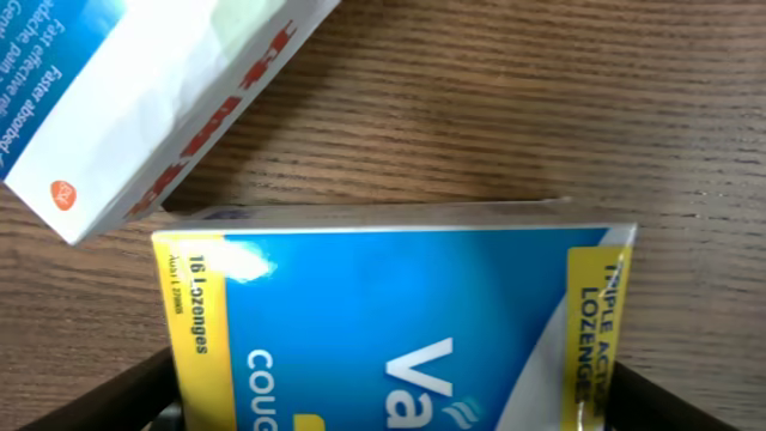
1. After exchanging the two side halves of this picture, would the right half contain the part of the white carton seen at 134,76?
Yes.
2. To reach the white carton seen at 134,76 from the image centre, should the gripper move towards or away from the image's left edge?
Towards.
